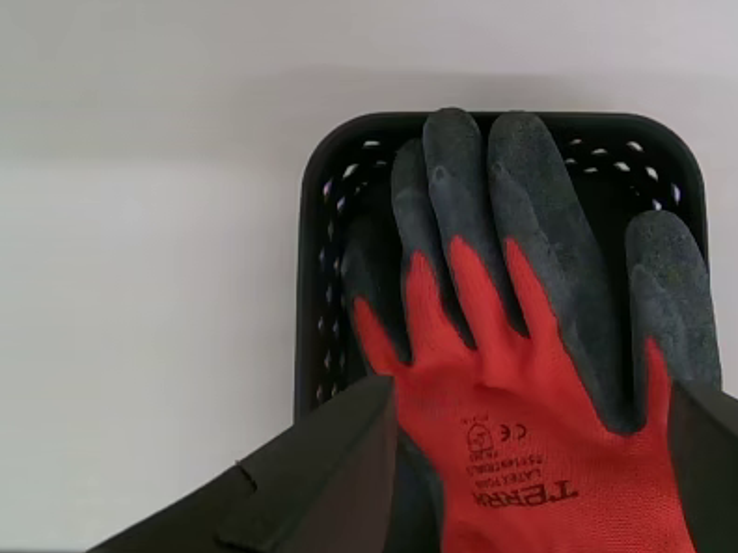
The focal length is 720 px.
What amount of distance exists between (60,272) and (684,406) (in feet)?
0.94

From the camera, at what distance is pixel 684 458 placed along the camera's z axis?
9.2 cm

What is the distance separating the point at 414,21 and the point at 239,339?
15.8 centimetres

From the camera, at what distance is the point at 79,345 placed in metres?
0.32

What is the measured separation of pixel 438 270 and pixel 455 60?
0.12 meters

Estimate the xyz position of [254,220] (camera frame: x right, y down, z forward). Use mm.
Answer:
(-48, -24, 316)

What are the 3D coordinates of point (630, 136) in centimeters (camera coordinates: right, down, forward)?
(9.5, -5.1, 25.3)

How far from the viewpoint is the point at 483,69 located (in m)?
0.31

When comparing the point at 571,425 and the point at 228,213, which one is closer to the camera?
the point at 571,425

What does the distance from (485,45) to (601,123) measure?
8.4 centimetres

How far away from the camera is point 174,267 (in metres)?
0.32

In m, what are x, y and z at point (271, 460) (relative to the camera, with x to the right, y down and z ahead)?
(-0.010, 0.019, 0.077)

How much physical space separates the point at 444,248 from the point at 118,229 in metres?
0.16

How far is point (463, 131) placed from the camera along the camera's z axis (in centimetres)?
23.4

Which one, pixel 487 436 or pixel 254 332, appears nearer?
pixel 487 436

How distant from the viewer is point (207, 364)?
1.016 ft

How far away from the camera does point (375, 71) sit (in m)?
0.32

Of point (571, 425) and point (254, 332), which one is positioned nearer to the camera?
point (571, 425)

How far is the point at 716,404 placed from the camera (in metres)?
0.09

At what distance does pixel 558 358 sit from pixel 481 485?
4.4 cm

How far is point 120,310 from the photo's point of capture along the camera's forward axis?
0.32 m
